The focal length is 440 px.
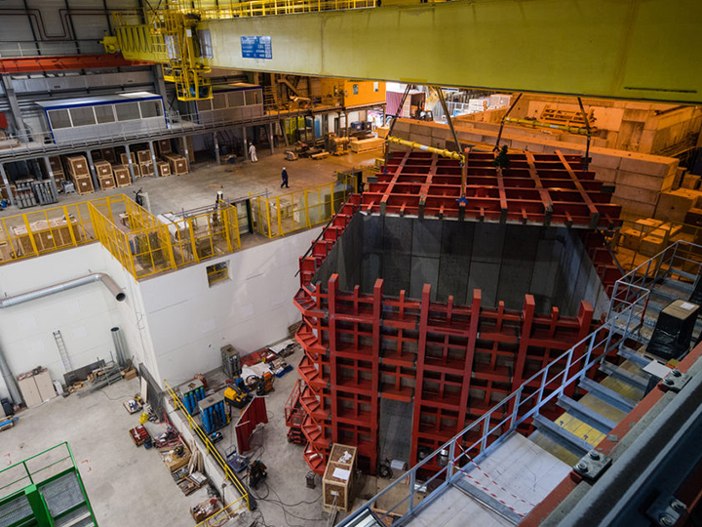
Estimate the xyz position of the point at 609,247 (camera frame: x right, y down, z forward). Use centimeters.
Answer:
(625, -39, 1069)

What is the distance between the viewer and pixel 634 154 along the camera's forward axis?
1472 cm

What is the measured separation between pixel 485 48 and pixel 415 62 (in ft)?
4.97

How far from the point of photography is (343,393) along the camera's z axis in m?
10.6

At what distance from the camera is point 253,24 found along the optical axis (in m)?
12.3

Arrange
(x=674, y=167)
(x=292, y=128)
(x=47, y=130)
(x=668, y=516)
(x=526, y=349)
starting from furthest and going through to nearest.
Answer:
(x=292, y=128) > (x=47, y=130) > (x=674, y=167) > (x=526, y=349) > (x=668, y=516)

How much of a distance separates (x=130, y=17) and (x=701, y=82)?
26267mm

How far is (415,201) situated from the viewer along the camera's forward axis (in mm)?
11211

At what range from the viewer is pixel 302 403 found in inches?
450

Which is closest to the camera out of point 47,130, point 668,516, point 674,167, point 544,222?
point 668,516

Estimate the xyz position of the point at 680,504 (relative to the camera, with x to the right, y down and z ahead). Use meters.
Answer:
(1.32, 0.97, 1.78)

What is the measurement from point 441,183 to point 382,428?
23.2ft

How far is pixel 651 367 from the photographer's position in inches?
189

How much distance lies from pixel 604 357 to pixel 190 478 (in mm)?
11263

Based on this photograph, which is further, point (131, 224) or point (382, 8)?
point (131, 224)

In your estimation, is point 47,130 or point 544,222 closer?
point 544,222

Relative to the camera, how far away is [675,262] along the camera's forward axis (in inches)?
539

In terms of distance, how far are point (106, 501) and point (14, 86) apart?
1923 centimetres

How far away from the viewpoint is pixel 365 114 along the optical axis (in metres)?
29.8

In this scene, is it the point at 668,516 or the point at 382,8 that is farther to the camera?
the point at 382,8

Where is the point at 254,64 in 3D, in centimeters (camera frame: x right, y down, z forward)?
(-277, -572, 1276)

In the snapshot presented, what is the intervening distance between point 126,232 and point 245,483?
8.48m

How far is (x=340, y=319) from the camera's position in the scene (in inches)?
374
